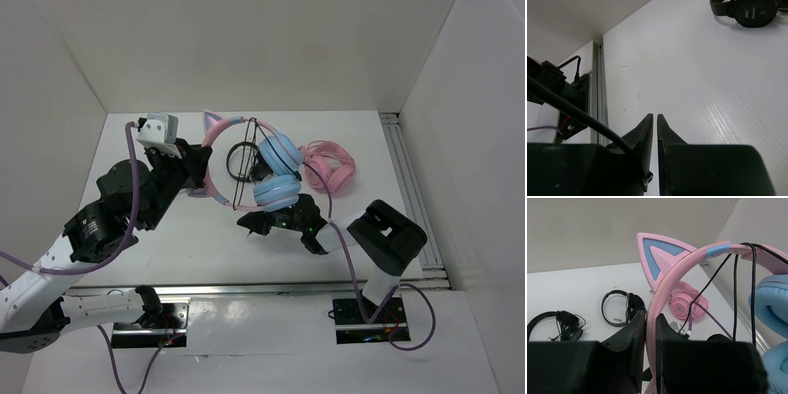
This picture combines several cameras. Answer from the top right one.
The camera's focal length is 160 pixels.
Of the two, the spot at (612, 53) and the spot at (735, 99), the one nearest the camera is the spot at (735, 99).
The camera is separated from the spot at (754, 134) by 20cm.
The spot at (740, 132) sits 21cm from the camera.
